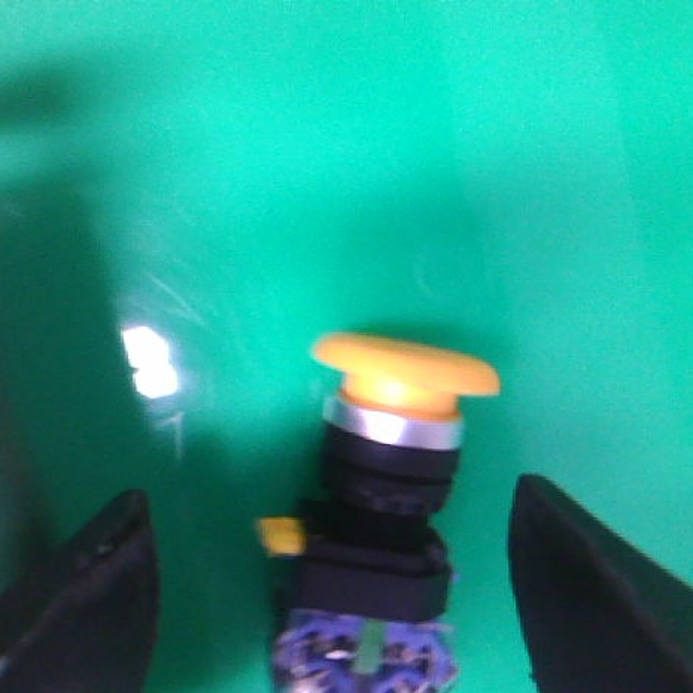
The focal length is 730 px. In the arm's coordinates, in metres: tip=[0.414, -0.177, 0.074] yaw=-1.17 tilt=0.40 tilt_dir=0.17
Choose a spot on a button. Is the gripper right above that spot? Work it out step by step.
Button: pixel (389, 492)
Where the gripper would land: (329, 504)
Error right in the picture: about 0.012 m
Error up in the picture: about 0.003 m
Picture right, in the arm's axes = (cos(yaw), sin(yaw)) = (cos(-1.17), sin(-1.17)) = (0.390, -0.921)
Picture up, in the arm's axes = (-sin(yaw), cos(yaw)) = (0.921, 0.390)
Move = error right * picture right + error up * picture up = 0.012 * (0.390, -0.921) + 0.003 * (0.921, 0.390) = (0.007, -0.010) m
New position = tip + move = (0.414, -0.177) + (0.007, -0.010) = (0.421, -0.187) m
Length of the move = sqrt(0.007^2 + (-0.010)^2) = 0.012 m
Lined up (within 0.02 m)? 0.012 < 0.02, so yes
